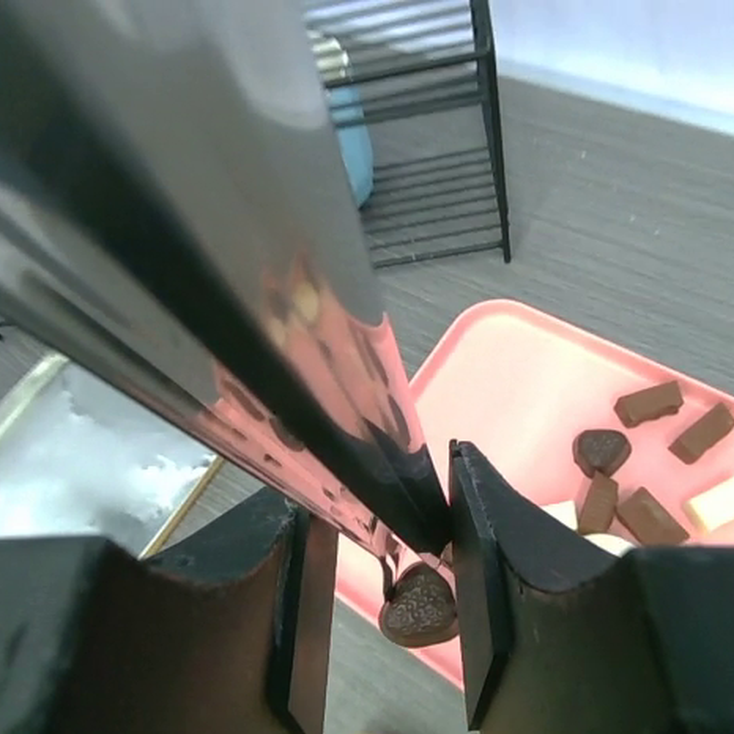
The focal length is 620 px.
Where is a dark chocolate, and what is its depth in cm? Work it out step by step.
Pixel: (714, 426)
Endpoints: (678, 455), (730, 412)
Size in the image = √((730 − 678)² + (455 − 412)²) = 67 px
Real size ≈ 3.8 cm
Distance from the camera = focal length × real size / size in the image = 620 × 3.8 / 67 = 35.2 cm
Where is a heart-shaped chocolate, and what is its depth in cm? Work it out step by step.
Pixel: (602, 452)
Endpoints: (574, 454), (629, 454)
Size in the image = 629 − 574 = 55 px
Real size ≈ 3.1 cm
Distance from the camera = focal length × real size / size in the image = 620 × 3.1 / 55 = 34.9 cm
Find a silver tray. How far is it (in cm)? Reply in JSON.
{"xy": [66, 457], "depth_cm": 44.0}
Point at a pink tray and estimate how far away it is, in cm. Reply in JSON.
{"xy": [514, 378], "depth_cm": 40.2}
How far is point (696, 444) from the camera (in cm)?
34.5
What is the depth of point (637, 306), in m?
0.413
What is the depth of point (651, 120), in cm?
49.0
